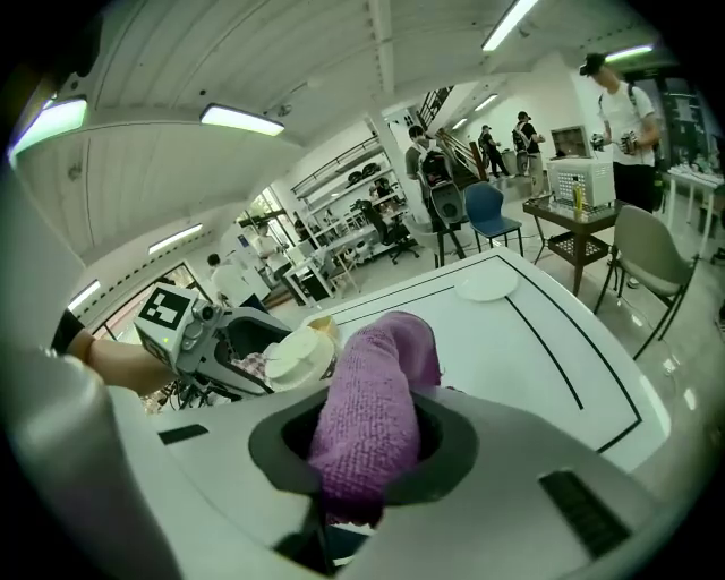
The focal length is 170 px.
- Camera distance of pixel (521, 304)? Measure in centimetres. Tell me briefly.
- The camera is separated from pixel (521, 304) by 29.0 centimetres.
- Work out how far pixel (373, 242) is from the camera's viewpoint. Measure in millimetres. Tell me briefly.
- Relative to the camera, pixel (373, 242) sits at a depth of 3780 millimetres.
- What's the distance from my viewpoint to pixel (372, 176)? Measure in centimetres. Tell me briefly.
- Pixel (372, 176) appears at a camera distance of 271.0 centimetres.
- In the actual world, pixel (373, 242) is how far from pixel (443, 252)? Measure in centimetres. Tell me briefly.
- Between pixel (373, 242) and pixel (443, 252), the distance is 252.6 centimetres.
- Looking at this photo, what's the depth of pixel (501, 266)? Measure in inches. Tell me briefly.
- The camera sees pixel (501, 266) at a depth of 16.1 inches.
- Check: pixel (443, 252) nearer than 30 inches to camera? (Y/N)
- N
